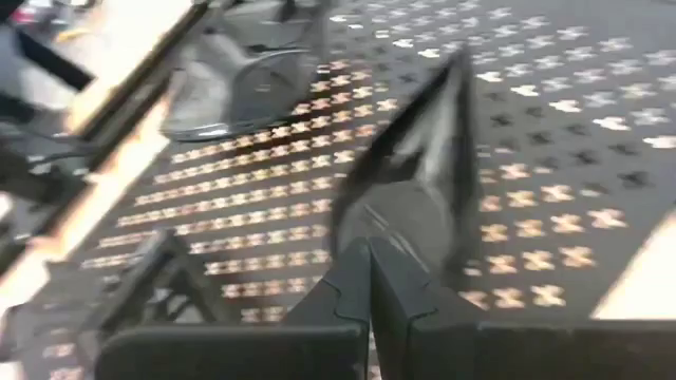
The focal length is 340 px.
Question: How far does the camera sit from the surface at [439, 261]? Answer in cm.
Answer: It's about 11.5 centimetres away.

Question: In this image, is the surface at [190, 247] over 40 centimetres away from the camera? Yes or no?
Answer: no

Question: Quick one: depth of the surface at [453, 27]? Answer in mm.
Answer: It's 164 millimetres away.

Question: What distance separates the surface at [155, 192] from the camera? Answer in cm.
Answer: Its depth is about 19.9 centimetres.

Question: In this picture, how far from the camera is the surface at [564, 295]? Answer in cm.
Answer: Depth: 10.8 centimetres.

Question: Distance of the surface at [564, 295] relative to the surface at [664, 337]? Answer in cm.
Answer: Just about 8.4 centimetres.

